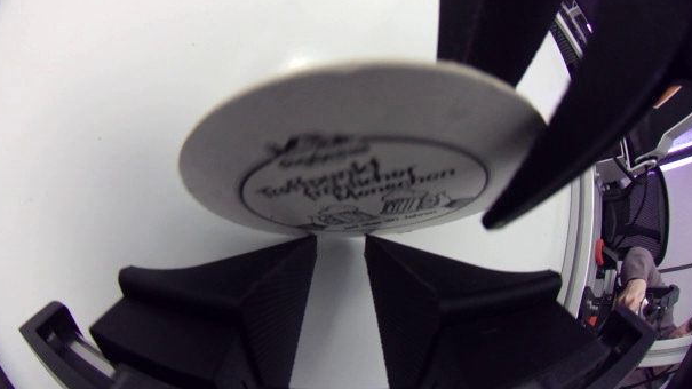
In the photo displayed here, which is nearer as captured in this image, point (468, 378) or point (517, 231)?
point (468, 378)

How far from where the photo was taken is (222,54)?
10.8cm

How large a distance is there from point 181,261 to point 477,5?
13.2 centimetres

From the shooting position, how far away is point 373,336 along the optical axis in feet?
0.41

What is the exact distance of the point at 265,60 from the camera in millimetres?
117

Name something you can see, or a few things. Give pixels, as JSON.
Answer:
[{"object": "coaster", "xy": [350, 147]}]

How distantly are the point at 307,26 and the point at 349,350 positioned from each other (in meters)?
0.18

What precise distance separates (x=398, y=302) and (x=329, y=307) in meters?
0.06

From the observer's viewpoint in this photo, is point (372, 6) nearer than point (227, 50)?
No

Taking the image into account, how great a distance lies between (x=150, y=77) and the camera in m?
0.09

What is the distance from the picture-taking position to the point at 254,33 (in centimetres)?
11.5

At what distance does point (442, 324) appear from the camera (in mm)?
42

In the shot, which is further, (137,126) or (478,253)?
(478,253)

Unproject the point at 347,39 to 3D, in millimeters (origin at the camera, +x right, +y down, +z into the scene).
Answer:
(1, -94, 139)

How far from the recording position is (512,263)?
18.2 centimetres

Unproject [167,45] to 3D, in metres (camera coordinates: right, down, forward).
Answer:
(-0.093, -0.076, 0.095)

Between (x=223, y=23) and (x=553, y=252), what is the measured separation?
0.36 metres

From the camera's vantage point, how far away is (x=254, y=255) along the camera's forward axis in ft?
0.24
